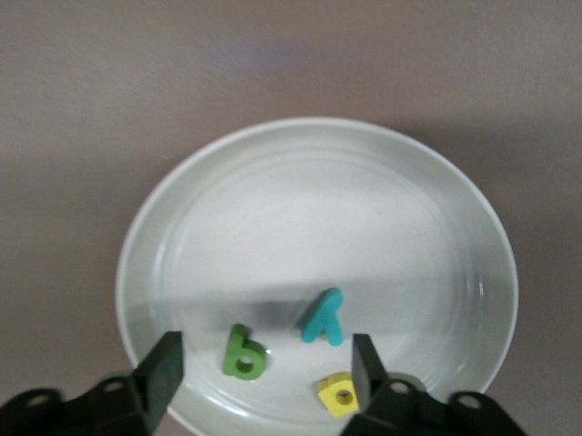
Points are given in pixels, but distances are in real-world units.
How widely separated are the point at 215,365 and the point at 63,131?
0.504 ft

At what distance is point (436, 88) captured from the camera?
6.54 inches

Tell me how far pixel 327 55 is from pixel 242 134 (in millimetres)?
58

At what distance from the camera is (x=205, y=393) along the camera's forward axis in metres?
0.21

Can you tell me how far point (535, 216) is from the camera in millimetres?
182

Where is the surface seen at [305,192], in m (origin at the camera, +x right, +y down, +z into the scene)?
(0.006, -0.014, 0.177)

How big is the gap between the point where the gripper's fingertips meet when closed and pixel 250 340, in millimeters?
44

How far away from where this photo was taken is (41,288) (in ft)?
0.68

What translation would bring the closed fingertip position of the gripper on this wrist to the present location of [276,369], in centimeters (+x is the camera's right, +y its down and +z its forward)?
(0.1, 3.0, 4.5)

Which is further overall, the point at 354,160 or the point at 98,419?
the point at 354,160

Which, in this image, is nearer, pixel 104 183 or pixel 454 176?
pixel 454 176

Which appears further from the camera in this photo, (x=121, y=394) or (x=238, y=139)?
(x=238, y=139)

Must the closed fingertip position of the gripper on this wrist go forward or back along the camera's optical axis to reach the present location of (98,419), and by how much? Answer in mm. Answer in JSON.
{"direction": "back", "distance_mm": 68}

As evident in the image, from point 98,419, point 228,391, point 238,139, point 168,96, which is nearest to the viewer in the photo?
point 98,419

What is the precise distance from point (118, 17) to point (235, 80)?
0.06m

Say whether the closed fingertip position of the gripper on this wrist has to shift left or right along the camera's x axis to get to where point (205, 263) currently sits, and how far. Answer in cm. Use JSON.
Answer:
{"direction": "left", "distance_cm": 3.7}

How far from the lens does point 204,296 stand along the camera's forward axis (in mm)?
195

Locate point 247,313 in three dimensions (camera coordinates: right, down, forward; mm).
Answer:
(-26, 54, 199)

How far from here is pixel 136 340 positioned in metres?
0.18

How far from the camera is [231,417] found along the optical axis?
0.21 m

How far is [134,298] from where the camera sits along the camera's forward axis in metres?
0.18

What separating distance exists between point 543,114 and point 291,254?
14.1 centimetres

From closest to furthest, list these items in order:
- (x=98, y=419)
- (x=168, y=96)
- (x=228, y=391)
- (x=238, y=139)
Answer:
1. (x=98, y=419)
2. (x=238, y=139)
3. (x=168, y=96)
4. (x=228, y=391)

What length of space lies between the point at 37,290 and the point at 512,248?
272 mm

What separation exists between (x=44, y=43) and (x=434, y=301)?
0.777ft

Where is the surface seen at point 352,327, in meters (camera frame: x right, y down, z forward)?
(0.033, 0.061, 0.199)

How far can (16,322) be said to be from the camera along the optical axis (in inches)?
8.49
